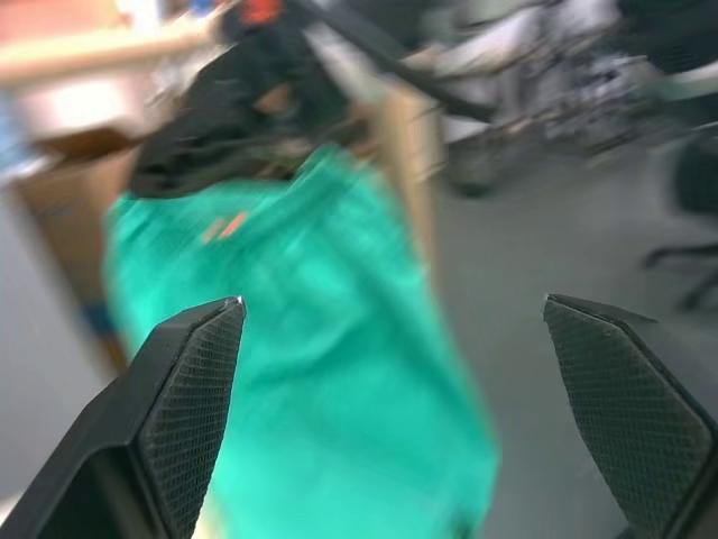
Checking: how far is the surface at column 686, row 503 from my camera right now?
Looks like 65 mm.

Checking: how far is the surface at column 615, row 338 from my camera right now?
Looks like 79 mm.

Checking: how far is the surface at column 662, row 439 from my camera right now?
Looks like 65 mm.

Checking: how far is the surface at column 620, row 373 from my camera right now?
Looks like 76 mm.

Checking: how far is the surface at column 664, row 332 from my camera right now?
Looks like 77 mm.

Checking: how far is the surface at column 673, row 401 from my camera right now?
Looks like 63 mm.

